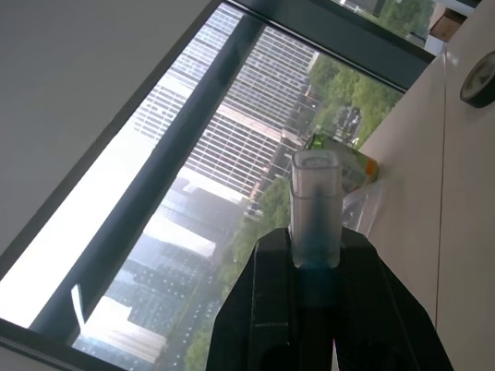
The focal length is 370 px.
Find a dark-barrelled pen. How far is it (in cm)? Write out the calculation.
Pixel: (314, 219)
Endpoints: (313, 267), (319, 148)
Apparent span = √((319 - 313)² + (267 - 148)²) = 119 px
Actual span ≈ 2.5 cm
Distance = focal length × actual span / apparent span = 370 × 2.5 / 119 = 7.8 cm
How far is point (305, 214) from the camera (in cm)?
7.5
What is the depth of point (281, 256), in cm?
7.5
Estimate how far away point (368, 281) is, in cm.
6.9
